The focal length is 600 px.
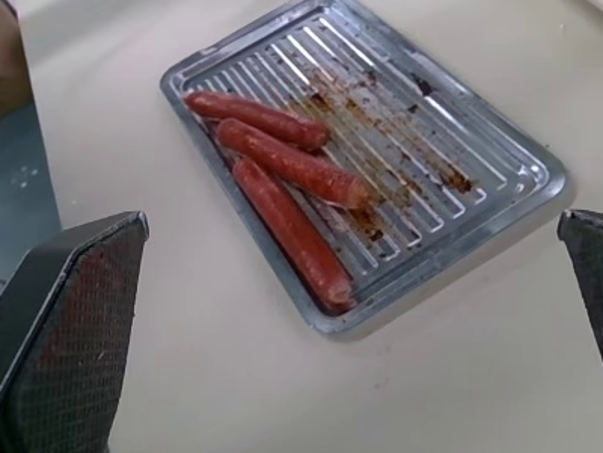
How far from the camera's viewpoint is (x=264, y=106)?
341 mm

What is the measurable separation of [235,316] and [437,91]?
0.163 m

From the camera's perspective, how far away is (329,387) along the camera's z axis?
0.251 metres

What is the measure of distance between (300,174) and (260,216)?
3.0 centimetres

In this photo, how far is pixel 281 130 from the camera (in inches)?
12.82

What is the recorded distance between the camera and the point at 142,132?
366mm

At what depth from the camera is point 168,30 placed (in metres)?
0.426

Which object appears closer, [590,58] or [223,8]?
[590,58]

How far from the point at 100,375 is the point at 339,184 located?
0.729 feet

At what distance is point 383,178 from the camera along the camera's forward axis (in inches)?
11.80

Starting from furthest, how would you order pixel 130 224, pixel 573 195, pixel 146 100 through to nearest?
pixel 146 100 → pixel 573 195 → pixel 130 224

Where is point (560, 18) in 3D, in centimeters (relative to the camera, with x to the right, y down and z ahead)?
(14.5, -11.6, 33.6)

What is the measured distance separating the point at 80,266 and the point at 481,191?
0.782 feet

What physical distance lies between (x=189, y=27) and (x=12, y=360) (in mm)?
399

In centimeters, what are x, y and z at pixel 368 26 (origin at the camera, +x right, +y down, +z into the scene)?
(4.2, -12.6, 37.2)

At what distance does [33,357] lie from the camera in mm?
61

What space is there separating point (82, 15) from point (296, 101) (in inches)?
9.41

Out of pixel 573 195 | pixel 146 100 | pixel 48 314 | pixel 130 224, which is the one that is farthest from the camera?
pixel 146 100

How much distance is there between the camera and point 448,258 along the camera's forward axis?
26.7 cm

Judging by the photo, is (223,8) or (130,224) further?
(223,8)

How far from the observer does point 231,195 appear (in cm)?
31.6

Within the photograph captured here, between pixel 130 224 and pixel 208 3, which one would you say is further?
pixel 208 3

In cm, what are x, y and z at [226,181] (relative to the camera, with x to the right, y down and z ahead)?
(-4.1, -2.4, 32.2)
